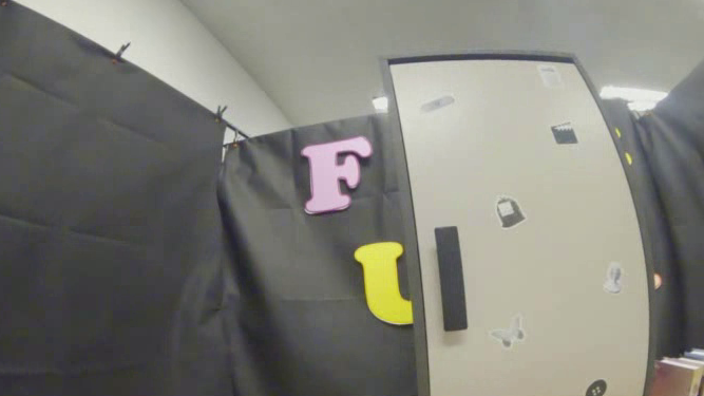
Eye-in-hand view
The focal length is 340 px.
> Let me know the depth of the spot at (363, 358). Answer in a sentence.
The spot at (363, 358) sits about 980 millimeters away.
> Need depth of the spot at (368, 355) from the camera. Tell me briefly.
Around 983 millimeters.
> Can you tell how far the spot at (578, 244) is from the camera? Answer in a sentence.
The camera is 435 millimeters from the spot at (578, 244).
> From where this photo was taken, how far away is the spot at (185, 139)? Answer in a sentence.
It's about 1223 millimeters away.
> What depth would a depth sensor at the camera report for the spot at (366, 66)? Tell me briefly.
About 2852 millimeters from the camera.
> Please verify whether the lens is less than 430 millimeters from the spot at (141, 188).
no
> How far is it from the spot at (185, 139) over to the spot at (141, 188)? Tell me briefly.
364 millimeters
